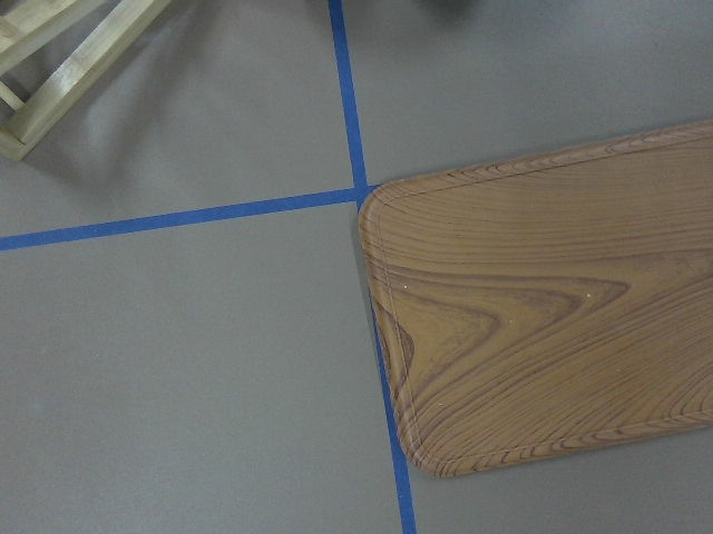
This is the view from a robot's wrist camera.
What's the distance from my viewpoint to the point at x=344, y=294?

approx. 38.8 cm

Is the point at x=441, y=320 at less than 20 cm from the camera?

nope

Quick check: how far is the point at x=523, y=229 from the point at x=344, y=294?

approx. 13.9 cm

